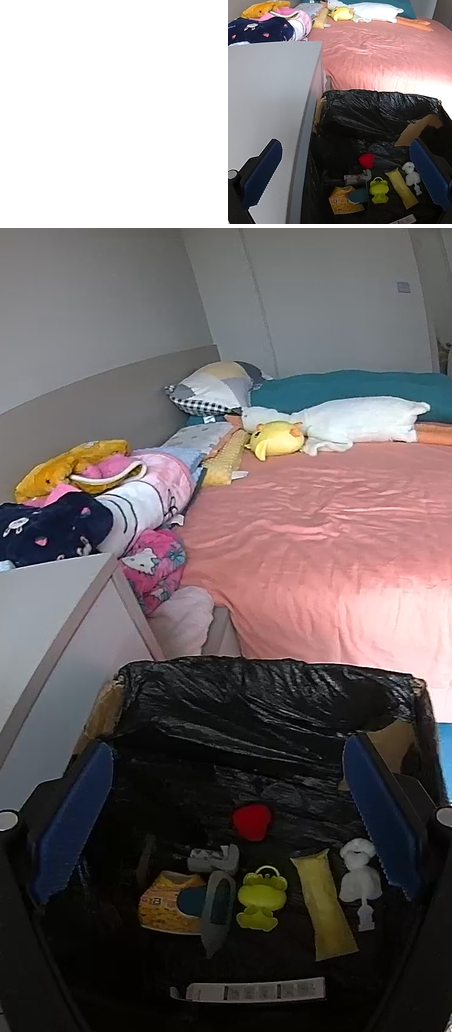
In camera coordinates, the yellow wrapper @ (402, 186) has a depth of 15.5 in.
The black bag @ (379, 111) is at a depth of 15.4 in.
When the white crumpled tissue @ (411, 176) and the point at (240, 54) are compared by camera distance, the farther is the white crumpled tissue @ (411, 176).
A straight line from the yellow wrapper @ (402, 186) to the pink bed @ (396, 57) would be 29.4 in long.
